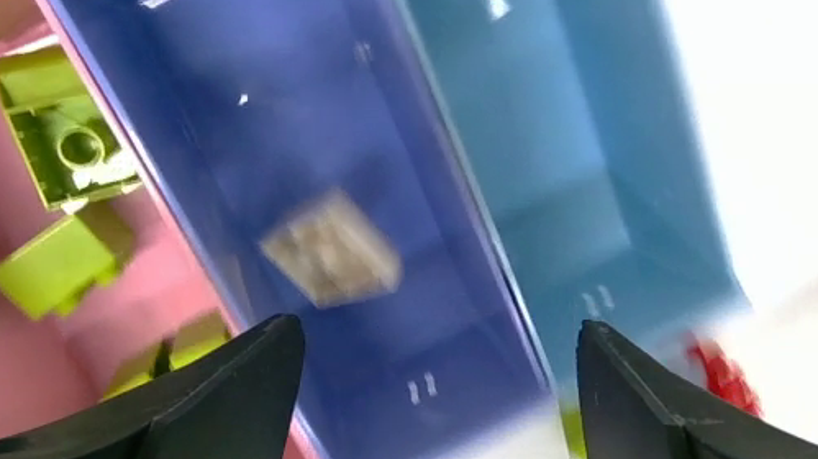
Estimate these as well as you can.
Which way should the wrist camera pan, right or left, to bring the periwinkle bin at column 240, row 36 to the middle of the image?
Left
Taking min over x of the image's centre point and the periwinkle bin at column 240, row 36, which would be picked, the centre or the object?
The object
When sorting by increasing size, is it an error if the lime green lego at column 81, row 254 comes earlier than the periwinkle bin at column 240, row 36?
No
